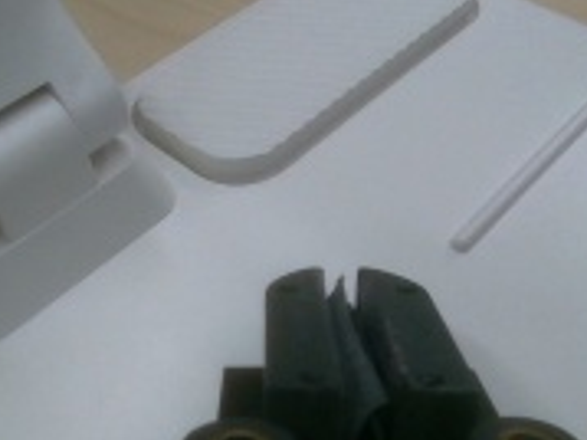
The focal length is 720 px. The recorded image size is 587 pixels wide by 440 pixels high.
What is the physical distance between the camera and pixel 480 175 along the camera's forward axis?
0.143m

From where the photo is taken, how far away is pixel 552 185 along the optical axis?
14.2 centimetres

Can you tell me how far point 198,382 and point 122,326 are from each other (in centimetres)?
1.7

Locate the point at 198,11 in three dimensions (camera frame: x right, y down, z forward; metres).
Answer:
(-0.028, -0.061, 0.216)

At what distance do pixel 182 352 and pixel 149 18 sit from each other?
130 mm

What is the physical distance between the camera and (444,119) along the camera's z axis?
15.4cm

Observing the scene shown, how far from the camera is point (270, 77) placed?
0.159 m

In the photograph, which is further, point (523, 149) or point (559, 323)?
point (523, 149)

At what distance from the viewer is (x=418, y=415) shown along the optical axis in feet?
0.230

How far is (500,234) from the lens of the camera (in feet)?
0.437

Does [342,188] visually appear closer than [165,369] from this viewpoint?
No

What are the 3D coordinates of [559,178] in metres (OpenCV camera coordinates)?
(0.052, -0.008, 0.143)

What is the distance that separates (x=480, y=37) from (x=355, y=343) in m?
0.110

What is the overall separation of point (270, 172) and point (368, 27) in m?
0.049

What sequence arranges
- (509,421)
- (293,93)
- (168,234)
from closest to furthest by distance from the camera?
(509,421) → (168,234) → (293,93)

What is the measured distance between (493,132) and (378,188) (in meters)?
0.030

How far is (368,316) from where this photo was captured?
89 mm

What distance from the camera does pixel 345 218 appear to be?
136 mm

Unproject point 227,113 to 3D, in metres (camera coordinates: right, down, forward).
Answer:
(-0.014, -0.022, 0.150)

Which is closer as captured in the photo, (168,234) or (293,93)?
(168,234)

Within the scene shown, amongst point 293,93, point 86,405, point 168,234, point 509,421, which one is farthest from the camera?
point 293,93

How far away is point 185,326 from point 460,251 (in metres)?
0.051

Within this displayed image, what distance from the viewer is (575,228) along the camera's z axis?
134 millimetres
